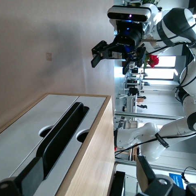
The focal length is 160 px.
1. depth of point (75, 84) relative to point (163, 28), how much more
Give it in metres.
0.157 m
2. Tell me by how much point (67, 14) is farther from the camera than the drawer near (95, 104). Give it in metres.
0.188 m
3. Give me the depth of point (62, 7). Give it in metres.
0.557 m
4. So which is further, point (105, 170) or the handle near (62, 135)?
Point (105, 170)
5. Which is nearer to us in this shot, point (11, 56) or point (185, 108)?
Point (11, 56)
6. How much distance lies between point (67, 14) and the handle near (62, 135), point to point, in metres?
0.496 m
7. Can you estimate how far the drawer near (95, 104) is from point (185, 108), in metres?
0.664 m
